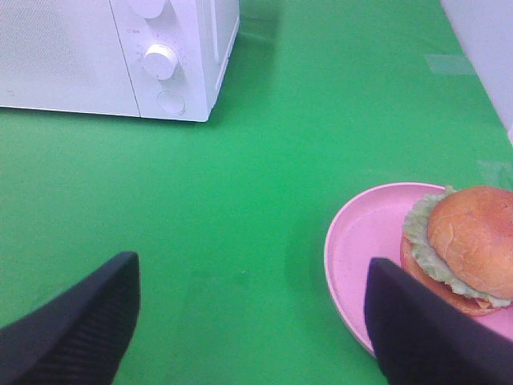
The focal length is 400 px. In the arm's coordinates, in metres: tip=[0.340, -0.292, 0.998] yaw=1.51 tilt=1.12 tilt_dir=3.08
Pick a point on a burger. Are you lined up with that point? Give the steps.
Burger: at (469, 245)
Spot straight below the gripper: below the image
Error right in the image ≈ 0.178 m
Error up in the image ≈ 0.124 m
Image right, in the arm's axes = (cos(yaw), sin(yaw)) = (cos(1.51), sin(1.51)) = (0.061, 0.998)
Image up, in the arm's axes = (-sin(yaw), cos(yaw)) = (-0.998, 0.061)
Move = error right × image right + error up × image up = 0.178 × (0.061, 0.998) + 0.124 × (-0.998, 0.061) = (-0.113, 0.185) m
Target = tip + move = (0.340, -0.292) + (-0.113, 0.185) = (0.227, -0.107) m
Length of the move = √((-0.113)² + 0.185²) = 0.217 m
Lined up (within 0.02 m)? 0.217 ≥ 0.02, so no
